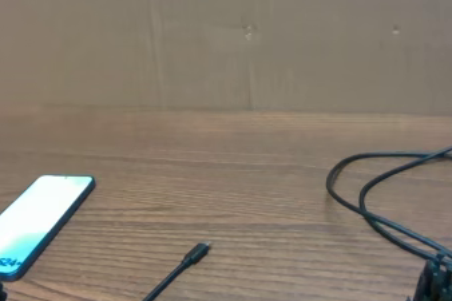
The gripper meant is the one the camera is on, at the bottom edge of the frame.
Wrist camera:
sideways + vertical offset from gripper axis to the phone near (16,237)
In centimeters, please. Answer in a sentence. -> The sideways and vertical offset from the gripper's axis to the phone near (16,237) is 18.2 centimeters left and 19.6 centimeters down.
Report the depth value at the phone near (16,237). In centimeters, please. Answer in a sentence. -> The estimated depth of the phone near (16,237) from the camera is 41.5 centimeters.
